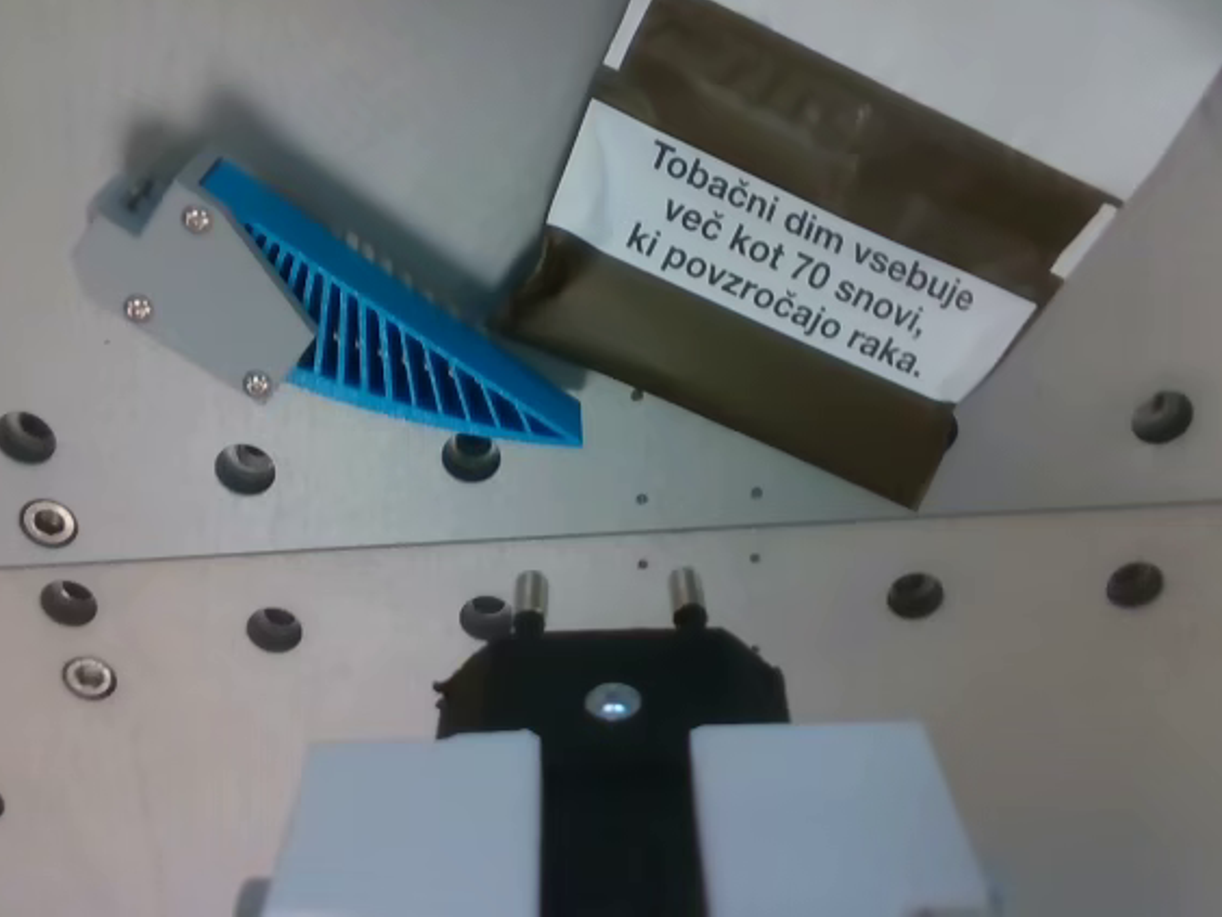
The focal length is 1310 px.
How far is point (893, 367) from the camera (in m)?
0.38
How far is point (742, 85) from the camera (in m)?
0.35
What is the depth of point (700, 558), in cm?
42.8
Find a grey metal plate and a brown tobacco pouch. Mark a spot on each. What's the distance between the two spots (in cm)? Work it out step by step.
Grey metal plate: pixel (393, 59), depth ≈ 35.6 cm
Brown tobacco pouch: pixel (798, 254), depth ≈ 36.9 cm
Difference in the image plane ≈ 12.2 cm
Depth difference = 36.9 - 35.6 = 1.3 cm
Distance = sqrt(difference in the image plane^2 + depth difference^2) = sqrt(12.2^2 + 1.3^2) = 12.3 cm
